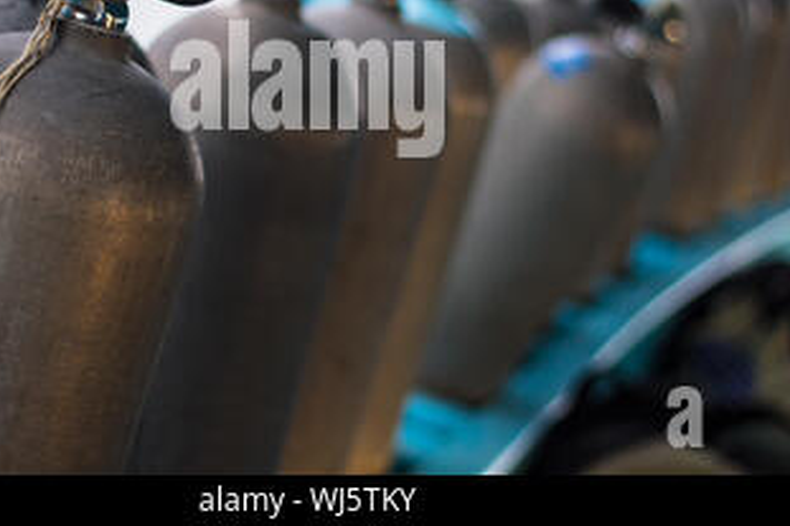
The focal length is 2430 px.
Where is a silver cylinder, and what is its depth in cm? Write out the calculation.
Location: (428, 227)
Edge pixels: (382, 471), (433, 34)
Apparent size = sqrt((433 - 382)^2 + (471 - 34)^2) = 440 px
Physical size: about 40.5 cm
Depth = focal length * physical size / apparent size = 2430 * 40.5 / 440 = 223.7 cm
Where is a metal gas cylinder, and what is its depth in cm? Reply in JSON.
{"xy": [54, 204], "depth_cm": 144.1}
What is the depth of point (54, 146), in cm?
144.0
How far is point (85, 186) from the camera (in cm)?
144.1
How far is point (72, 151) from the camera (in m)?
1.440
